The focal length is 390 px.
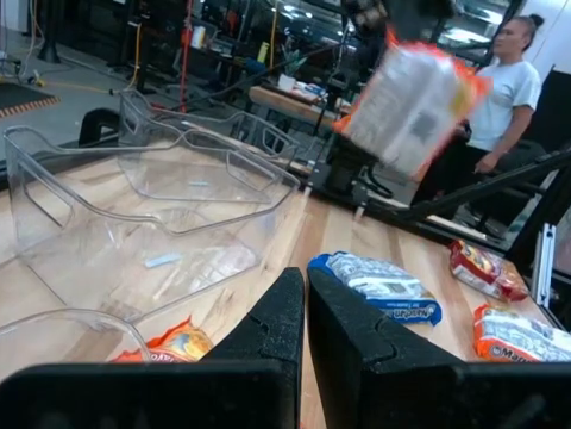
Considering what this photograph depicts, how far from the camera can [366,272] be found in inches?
18.97

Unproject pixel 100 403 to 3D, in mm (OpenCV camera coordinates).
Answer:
(-17, 18, 35)

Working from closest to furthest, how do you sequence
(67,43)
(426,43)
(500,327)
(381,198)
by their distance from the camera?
(426,43) → (500,327) → (381,198) → (67,43)

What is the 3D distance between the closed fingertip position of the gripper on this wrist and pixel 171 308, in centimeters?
27.7

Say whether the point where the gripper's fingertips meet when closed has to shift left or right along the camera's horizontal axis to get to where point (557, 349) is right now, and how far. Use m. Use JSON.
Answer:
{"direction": "right", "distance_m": 0.318}

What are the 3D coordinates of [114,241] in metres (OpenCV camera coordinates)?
(-0.131, 0.021, 0.289)

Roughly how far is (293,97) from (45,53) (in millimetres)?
4699

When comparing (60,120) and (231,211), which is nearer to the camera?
(231,211)

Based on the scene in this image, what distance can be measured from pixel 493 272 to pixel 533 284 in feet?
0.41

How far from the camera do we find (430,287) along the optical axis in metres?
0.58

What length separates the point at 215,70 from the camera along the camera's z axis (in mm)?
4884

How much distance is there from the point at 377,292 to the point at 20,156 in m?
0.37

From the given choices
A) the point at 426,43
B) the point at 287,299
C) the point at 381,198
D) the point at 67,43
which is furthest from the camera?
the point at 67,43

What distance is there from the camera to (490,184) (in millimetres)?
756

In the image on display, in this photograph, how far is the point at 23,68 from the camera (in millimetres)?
4697

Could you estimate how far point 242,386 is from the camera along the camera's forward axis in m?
0.04

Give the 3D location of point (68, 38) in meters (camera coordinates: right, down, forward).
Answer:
(-3.124, -2.521, 5.370)

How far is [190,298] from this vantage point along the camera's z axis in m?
0.38

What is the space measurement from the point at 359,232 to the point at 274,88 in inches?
79.85

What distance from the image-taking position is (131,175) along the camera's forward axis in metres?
0.56

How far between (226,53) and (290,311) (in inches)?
195.03

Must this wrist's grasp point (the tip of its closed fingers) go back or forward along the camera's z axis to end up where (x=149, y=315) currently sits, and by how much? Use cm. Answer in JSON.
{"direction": "forward", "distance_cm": 22.7}

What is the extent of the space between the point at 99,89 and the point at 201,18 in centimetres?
171.3

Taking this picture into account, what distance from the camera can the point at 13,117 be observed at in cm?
338.8

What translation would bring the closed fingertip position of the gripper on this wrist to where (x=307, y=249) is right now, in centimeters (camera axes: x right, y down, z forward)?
(2.6, 3.1, 45.0)

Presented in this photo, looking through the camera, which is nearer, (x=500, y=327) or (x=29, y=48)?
(x=500, y=327)

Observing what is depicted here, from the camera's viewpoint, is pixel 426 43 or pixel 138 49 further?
pixel 138 49
